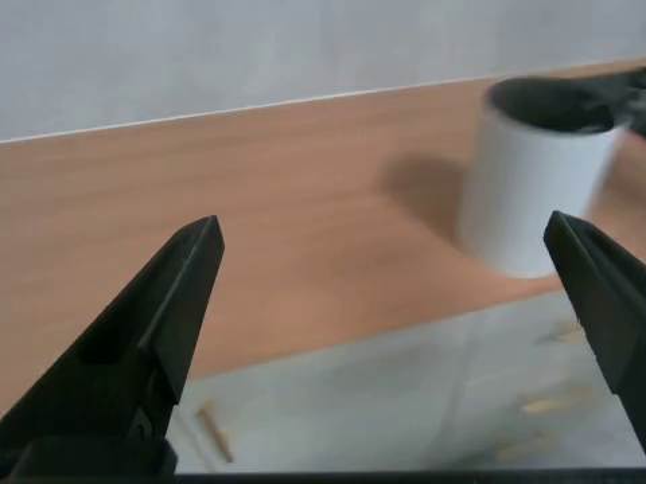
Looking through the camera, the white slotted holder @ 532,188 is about 16.6 inches away.
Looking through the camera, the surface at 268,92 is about 34.6 inches away.
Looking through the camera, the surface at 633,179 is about 26.0 inches away.
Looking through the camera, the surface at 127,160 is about 29.5 inches away.
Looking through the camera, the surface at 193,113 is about 34.4 inches away.
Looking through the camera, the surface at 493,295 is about 19.7 inches away.
